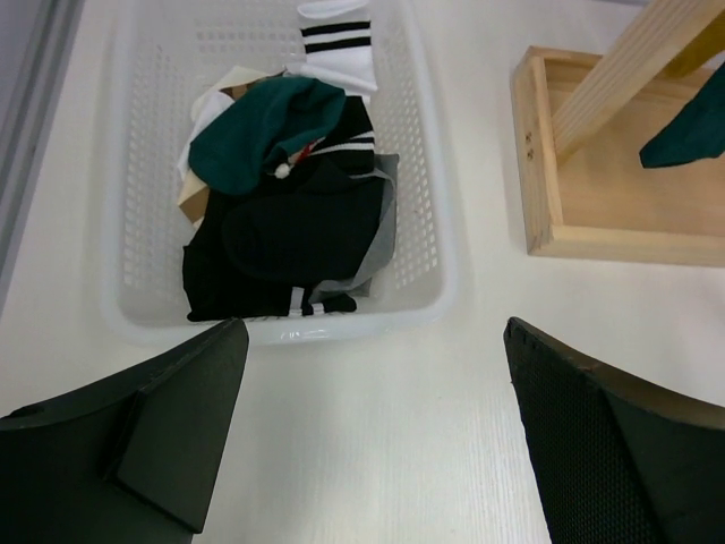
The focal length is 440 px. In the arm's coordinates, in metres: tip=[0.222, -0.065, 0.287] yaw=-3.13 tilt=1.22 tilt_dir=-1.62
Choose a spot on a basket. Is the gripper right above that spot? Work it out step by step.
Basket: at (177, 45)
Where the gripper would land: (330, 393)
Gap right in the picture ≈ -0.165 m
Gap up in the picture ≈ 0.330 m
Picture right, in the arm's axes = (cos(yaw), sin(yaw)) = (cos(-3.13), sin(-3.13)) = (-1.000, -0.012)
Picture up, in the arm's axes = (-sin(yaw), cos(yaw)) = (0.012, -1.000)
Move = gap right · picture right + gap up · picture up = -0.165 · (-1.000, -0.012) + 0.330 · (0.012, -1.000) = (0.169, -0.328) m
Goal = tip + move = (0.222, -0.065) + (0.169, -0.328) = (0.391, -0.393) m
Distance to move = √(0.169² + (-0.328)²) = 0.369 m
Lined up (within 0.02 m)? 0.369 ≥ 0.02, so no
